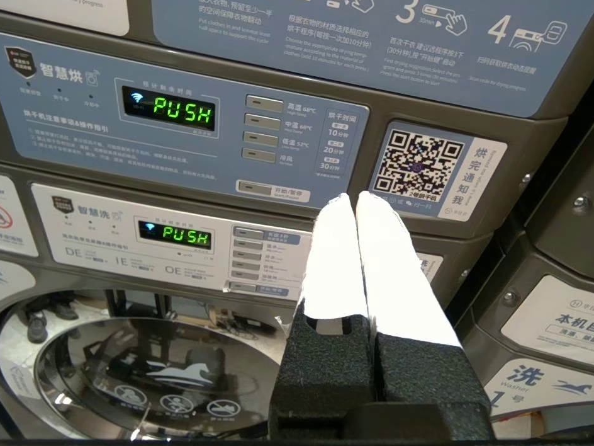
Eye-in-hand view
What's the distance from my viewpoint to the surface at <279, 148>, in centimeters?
33.3 centimeters
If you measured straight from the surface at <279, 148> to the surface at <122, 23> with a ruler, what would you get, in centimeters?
13.7 centimeters
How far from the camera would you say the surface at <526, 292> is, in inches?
16.7 inches
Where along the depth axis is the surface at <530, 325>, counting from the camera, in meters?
0.438 meters
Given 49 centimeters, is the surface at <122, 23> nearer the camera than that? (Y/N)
Y
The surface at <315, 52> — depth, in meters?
0.281 meters
